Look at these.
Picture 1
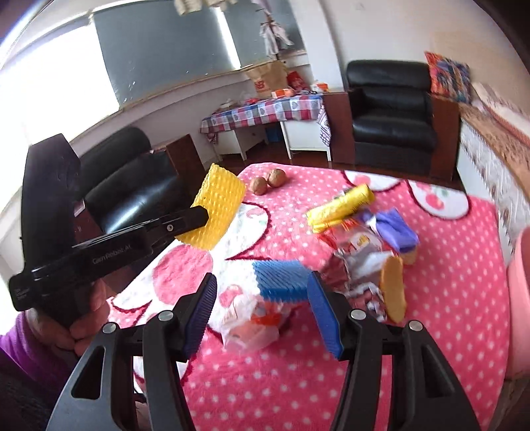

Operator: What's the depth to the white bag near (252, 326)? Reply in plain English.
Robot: 14.7cm, roughly.
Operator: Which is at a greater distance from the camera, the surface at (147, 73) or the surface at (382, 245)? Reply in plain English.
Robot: The surface at (147, 73), by depth.
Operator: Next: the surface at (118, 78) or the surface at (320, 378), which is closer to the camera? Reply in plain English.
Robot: The surface at (320, 378), it seems.
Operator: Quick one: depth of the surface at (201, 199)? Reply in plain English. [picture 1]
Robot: Close to 17.2cm.
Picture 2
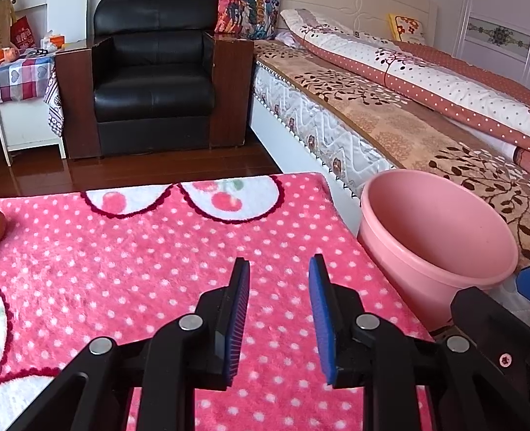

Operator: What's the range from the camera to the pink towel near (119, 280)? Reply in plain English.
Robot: Depth: 24.9cm.
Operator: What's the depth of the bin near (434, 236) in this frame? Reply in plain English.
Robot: It's about 42.9cm away.
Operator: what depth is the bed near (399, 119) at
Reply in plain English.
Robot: Roughly 65.6cm.
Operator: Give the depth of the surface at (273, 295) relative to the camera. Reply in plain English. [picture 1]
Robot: Around 15.1cm.
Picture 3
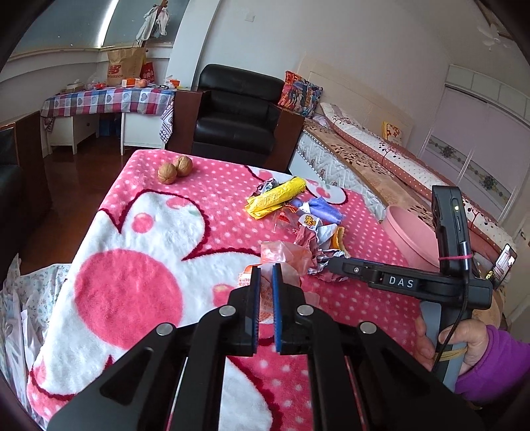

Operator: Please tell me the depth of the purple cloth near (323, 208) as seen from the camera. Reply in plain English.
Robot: The camera is 30.4cm from the purple cloth near (323, 208).
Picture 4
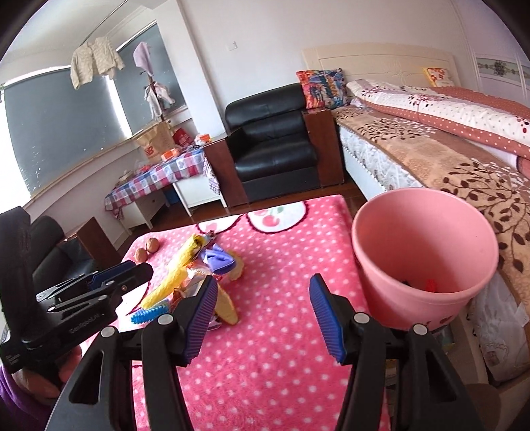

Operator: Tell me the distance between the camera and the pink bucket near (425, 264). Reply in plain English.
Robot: The pink bucket near (425, 264) sits about 30.9cm away.
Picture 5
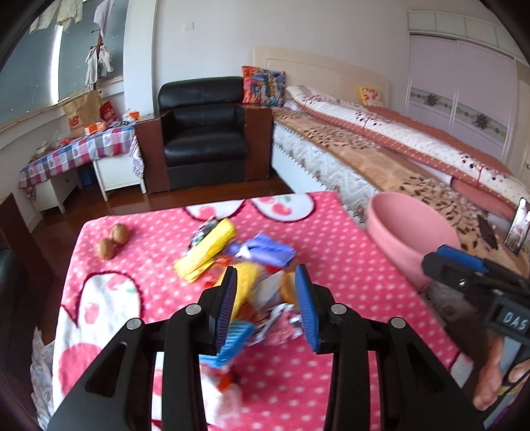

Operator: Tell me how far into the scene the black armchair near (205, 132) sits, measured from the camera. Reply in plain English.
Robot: Somewhere near 132.6cm.
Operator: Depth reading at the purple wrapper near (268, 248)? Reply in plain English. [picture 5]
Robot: Somewhere near 24.7cm.
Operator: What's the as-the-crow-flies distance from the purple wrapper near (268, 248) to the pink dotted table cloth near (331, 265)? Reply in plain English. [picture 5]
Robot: My estimate is 10.0cm.
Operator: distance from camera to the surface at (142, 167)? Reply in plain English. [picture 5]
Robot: It's about 112.6cm away.
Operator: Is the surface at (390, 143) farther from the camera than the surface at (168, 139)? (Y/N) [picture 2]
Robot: N
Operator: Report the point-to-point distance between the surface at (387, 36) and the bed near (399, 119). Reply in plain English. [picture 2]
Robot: approx 178.9cm
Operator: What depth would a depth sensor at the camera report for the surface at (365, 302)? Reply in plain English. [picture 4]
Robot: About 19.7cm from the camera.
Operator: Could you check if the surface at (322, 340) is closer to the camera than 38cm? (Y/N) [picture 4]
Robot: Y
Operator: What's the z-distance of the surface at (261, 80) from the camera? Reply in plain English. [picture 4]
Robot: Roughly 166.9cm from the viewpoint.
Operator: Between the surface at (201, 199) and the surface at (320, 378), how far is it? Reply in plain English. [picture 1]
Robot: About 18.8cm.
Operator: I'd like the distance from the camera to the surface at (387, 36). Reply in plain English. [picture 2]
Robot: Around 189.2cm.
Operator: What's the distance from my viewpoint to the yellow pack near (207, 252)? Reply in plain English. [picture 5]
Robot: I'd estimate 23.3cm.
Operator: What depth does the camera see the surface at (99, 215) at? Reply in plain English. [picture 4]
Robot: It's 160.0cm away.
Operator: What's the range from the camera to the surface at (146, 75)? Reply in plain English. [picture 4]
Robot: That's 143.7cm.
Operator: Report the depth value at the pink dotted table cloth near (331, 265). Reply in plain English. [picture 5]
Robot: It's 27.5cm away.
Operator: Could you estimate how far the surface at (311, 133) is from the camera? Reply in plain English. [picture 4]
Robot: I'd say 125.2cm.
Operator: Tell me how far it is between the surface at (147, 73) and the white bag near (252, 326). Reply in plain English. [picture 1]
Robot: ~206.4cm
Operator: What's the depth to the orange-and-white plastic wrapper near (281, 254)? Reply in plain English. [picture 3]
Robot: Around 14.0cm.
